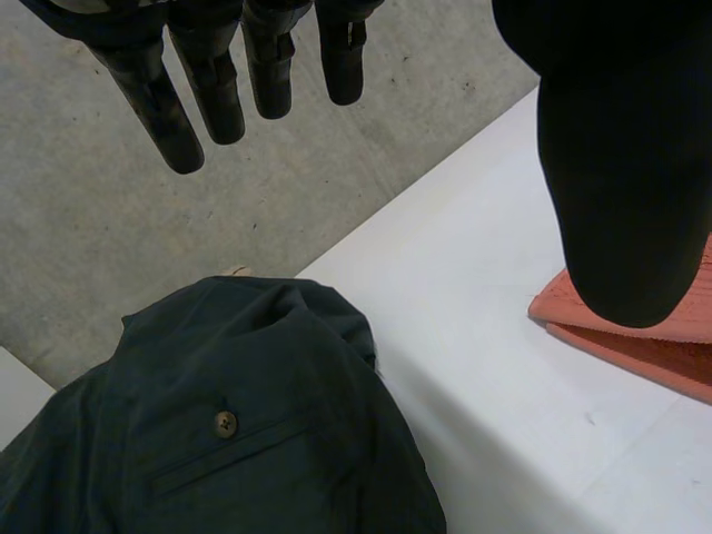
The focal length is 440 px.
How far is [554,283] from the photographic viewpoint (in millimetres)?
290

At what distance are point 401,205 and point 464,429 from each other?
1.474ft

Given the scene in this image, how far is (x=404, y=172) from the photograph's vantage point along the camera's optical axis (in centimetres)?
71.9

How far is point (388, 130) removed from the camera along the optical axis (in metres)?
0.695

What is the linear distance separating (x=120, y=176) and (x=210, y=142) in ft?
0.416

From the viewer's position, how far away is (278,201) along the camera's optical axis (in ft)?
2.166

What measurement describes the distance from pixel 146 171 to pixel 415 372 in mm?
473

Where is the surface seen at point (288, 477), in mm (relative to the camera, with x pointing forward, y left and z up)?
(236, 37, -113)

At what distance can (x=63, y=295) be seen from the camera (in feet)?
1.932

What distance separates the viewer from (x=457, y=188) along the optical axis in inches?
22.89

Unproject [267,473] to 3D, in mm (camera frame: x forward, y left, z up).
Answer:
(242, 50, -113)

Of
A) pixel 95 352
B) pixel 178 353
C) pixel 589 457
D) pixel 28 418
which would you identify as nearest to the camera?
pixel 589 457

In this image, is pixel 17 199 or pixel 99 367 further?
pixel 17 199

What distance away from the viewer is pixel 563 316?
26.6 centimetres

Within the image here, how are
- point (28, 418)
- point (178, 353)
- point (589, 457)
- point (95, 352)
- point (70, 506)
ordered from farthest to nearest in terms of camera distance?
point (95, 352) > point (28, 418) > point (178, 353) > point (70, 506) > point (589, 457)

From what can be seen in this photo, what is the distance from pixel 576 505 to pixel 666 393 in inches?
2.82

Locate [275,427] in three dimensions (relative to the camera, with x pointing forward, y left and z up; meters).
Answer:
(0.252, 0.047, -0.091)

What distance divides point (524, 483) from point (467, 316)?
0.146 meters

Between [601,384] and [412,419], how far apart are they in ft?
0.382

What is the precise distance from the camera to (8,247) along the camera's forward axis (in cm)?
55.6

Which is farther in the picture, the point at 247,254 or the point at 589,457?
the point at 247,254

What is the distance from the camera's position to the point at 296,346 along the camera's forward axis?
279 mm
